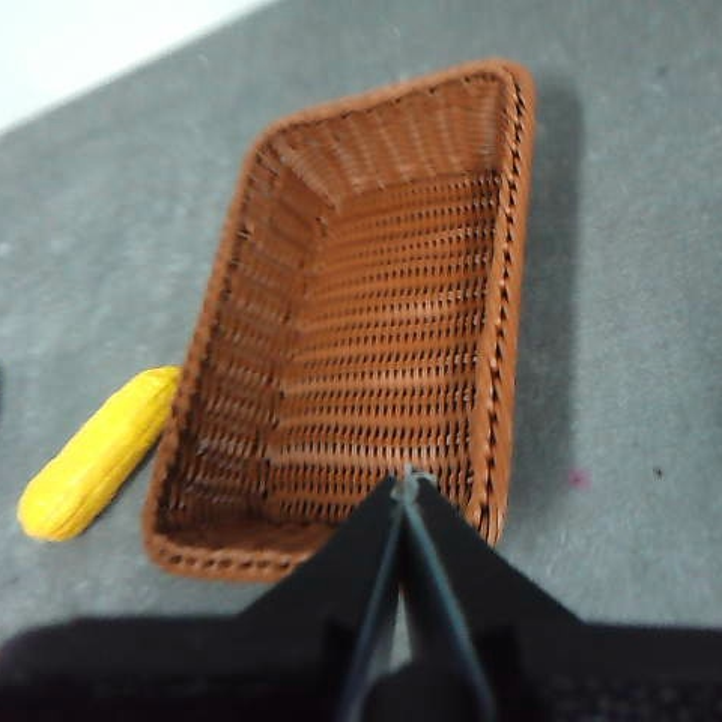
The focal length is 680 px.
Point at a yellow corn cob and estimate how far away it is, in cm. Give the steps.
Position in the image: (74, 488)
Opposite edges: (80, 430), (127, 474)
Apparent size = √((127 - 80)² + (474 - 430)²) = 64 px
Physical size ≈ 4.2 cm
Depth = focal length · physical size / apparent size = 680 · 4.2 / 64 = 44.6 cm
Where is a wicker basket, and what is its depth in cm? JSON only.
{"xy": [355, 345], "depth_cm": 40.0}
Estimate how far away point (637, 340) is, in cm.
35.0
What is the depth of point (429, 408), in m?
0.36
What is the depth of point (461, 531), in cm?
10.2
